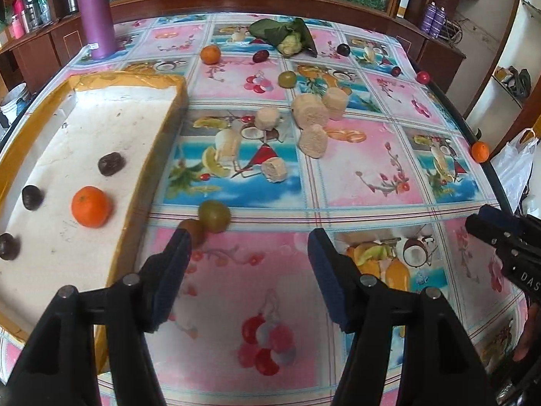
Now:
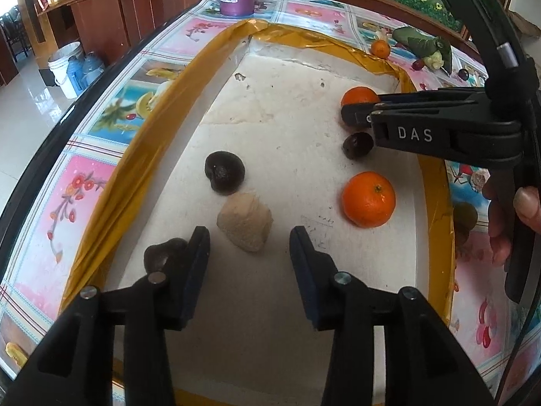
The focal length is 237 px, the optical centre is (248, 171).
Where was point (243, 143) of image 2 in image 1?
[51, 176]
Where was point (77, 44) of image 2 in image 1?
[24, 85]
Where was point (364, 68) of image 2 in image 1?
[153, 87]
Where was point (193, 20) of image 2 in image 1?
[67, 73]
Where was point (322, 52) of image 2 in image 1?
[120, 86]
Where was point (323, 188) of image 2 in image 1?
hidden
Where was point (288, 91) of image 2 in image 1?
[89, 128]
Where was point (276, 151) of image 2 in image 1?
[64, 178]
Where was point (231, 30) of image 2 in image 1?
[52, 94]
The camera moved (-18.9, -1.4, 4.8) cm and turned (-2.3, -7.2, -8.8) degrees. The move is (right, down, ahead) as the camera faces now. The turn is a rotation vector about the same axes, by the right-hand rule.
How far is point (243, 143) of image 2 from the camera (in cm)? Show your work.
Same point in image 1: (51, 176)
Lens distortion: too large to triangulate
Depth ≈ 17.3 cm
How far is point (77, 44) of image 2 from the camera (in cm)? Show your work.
Same point in image 1: (24, 85)
Lens distortion: too large to triangulate
Depth ≈ 117.5 cm
